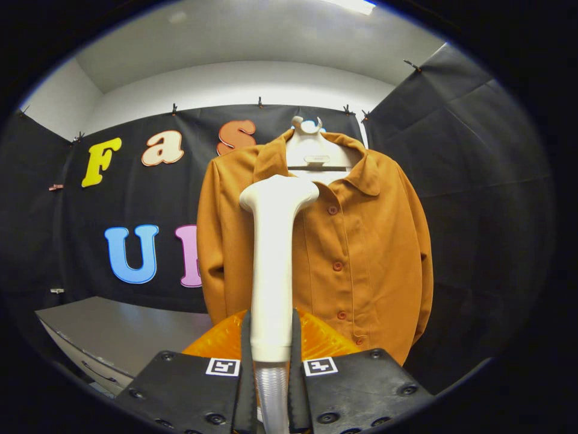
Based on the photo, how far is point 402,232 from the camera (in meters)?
0.32

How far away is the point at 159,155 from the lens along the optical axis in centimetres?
76.9

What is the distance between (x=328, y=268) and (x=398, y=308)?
17.2cm

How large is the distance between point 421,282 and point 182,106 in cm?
135.4

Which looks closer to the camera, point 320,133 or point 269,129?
point 320,133

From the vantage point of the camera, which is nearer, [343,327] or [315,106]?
[343,327]

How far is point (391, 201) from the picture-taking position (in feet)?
1.08

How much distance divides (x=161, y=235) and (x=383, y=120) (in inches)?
52.41

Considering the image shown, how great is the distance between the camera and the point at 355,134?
3.523 ft

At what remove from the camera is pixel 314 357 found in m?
0.07

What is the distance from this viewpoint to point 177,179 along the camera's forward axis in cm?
77.8

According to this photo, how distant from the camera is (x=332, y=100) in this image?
3.617ft

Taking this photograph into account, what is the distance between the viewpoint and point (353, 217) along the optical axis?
1.032 ft

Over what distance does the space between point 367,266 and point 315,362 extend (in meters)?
0.26

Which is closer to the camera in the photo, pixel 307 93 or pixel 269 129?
pixel 269 129

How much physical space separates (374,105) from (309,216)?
4.893 ft

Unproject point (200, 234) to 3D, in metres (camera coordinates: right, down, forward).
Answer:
(-0.139, 0.030, 0.290)

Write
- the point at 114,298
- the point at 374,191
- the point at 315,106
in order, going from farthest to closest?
the point at 315,106 → the point at 114,298 → the point at 374,191

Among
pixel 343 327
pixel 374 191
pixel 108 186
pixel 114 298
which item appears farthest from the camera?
pixel 108 186

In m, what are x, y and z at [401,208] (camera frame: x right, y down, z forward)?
(0.212, -0.021, 0.328)

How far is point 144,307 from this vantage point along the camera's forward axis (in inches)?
14.55

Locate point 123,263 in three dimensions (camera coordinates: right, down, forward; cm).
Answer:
(-73.9, 23.4, 63.1)

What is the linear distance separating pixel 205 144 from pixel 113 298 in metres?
0.99
